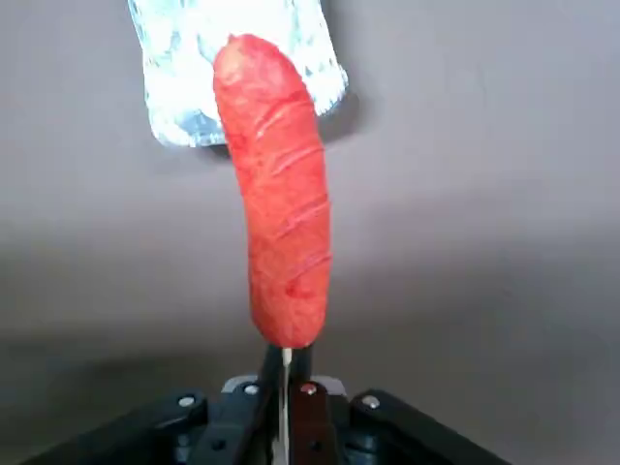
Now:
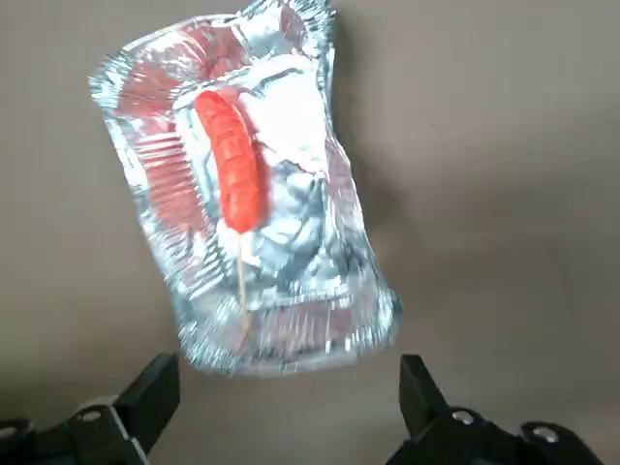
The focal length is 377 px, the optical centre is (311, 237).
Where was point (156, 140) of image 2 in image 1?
out of view
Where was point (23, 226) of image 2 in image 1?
[15, 47]
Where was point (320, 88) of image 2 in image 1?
out of view
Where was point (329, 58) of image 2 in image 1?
out of view
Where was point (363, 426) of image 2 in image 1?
hidden
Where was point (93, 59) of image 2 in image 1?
out of view
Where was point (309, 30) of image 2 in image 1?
out of view
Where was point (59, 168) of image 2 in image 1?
out of view
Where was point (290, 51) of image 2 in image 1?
out of view
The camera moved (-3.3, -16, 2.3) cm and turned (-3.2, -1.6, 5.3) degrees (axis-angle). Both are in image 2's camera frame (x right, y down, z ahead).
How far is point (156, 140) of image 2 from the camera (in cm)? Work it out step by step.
In image 1: out of view, so can't triangulate
Estimated depth ~ 25.5 cm
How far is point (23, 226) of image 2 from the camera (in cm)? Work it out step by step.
In image 1: (15, 47)
Lens distortion: small
With the camera's turn undone = (15, 47) rotated by (3.2, 1.6, -5.3) degrees = (7, 53)
Shift in y = 53 - 226 = -173 px
Pixels from centre = 53 - 237 = -184 px
Depth = (focal length * move down - pixels from centre * move ahead) / shift = (377 * (-16) - (-184) * 2.3) / (-173) = (-6032 - (-423.2)) / (-173) = -5608.8 / (-173) = 32.4 cm
